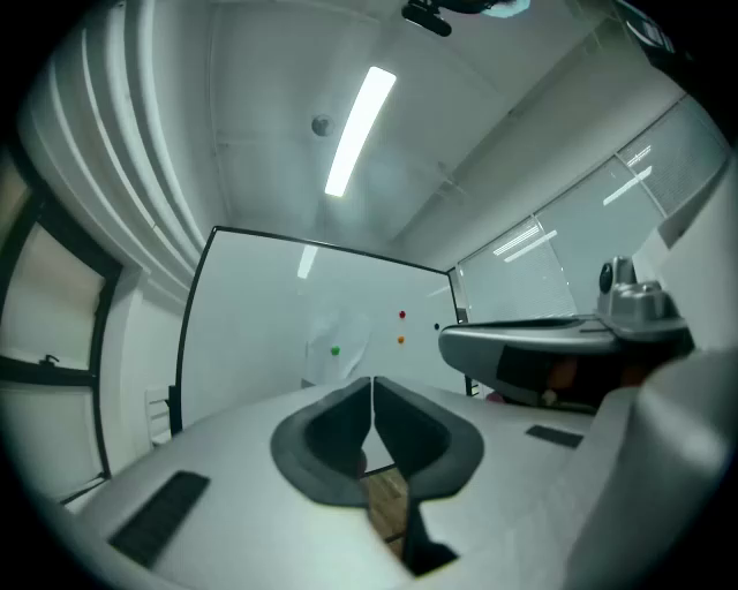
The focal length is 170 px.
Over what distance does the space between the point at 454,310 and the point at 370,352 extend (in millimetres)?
549

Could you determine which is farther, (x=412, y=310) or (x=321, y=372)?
(x=412, y=310)

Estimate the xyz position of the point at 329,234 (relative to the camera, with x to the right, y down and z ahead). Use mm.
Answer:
(-682, -975, 2752)

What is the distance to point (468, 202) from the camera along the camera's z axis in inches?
75.81

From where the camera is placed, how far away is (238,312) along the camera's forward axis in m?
0.458

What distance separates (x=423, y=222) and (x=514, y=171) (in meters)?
1.558

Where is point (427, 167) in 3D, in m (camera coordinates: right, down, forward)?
(0.671, -1.488, 1.737)

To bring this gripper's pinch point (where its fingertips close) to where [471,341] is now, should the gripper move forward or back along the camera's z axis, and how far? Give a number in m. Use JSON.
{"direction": "back", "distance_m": 0.025}

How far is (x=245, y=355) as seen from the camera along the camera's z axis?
1.403 ft

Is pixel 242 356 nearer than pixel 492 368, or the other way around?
pixel 492 368

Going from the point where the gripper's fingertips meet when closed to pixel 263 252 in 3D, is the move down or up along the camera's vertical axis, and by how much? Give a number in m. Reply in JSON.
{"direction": "up", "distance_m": 0.198}

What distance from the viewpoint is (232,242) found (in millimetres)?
514

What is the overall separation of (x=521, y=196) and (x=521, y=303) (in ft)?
3.656

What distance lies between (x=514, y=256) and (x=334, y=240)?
8.583ft

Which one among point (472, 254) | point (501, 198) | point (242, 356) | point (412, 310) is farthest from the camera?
point (472, 254)

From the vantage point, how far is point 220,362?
38.9cm

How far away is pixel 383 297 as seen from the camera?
27.96 inches

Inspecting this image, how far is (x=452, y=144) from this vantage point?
1451 mm

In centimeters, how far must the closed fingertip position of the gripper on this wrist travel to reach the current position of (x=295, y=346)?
47.4

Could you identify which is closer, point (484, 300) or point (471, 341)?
point (471, 341)

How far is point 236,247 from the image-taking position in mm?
518

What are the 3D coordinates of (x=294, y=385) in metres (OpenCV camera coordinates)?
(-0.226, 0.277, 0.460)

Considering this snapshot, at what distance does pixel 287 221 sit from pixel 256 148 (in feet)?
3.772

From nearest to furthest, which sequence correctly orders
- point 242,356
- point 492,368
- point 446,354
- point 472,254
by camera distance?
1. point 492,368
2. point 446,354
3. point 242,356
4. point 472,254

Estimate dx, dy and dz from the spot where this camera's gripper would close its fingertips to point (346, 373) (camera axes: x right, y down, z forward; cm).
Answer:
(-8.6, 21.1, 42.4)

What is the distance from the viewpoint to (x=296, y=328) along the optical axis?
0.523 metres

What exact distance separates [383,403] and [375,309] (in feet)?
1.911
